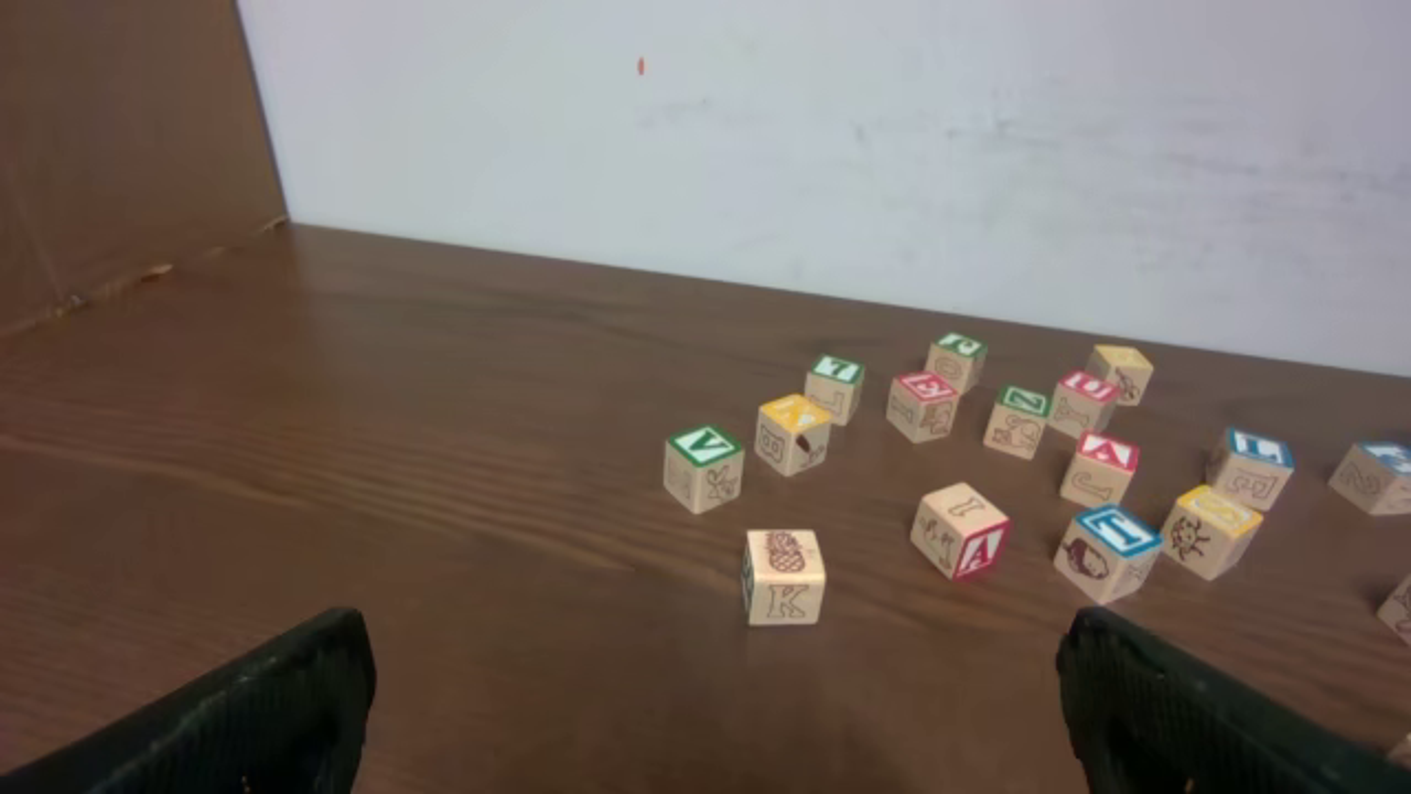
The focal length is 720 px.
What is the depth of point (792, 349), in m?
0.526
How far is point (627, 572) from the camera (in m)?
0.330
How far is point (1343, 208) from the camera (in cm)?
51.2
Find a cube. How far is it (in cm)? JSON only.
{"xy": [781, 576], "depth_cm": 29.4}
